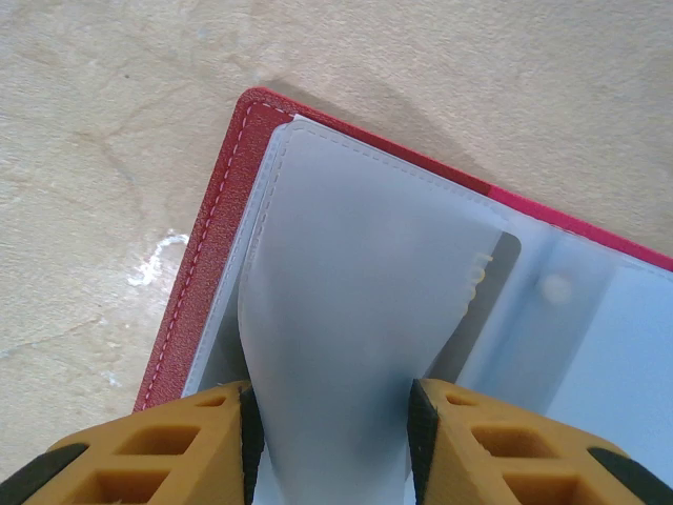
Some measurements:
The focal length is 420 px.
By how much, and which way, is the dark strip at (506, 253) off to the side of the gripper? Give it in centimeters. Reply in plain English.
Best guess: 3.7 cm right.

Is the red card holder at (216, 226) less than 2 cm away from the gripper tips or not? (yes/no)
no

how far up or down should you move the gripper, in its own frame, to line up on the dark strip at (506, 253)? Give it in centimeters. Reply in plain English.
3.2 cm up in the wrist view.

Approach-axis distance from fingertips to the dark strip at (506, 253), please. Give it in centimeters. Reply in plain English.
1.2 cm in the pointing direction.

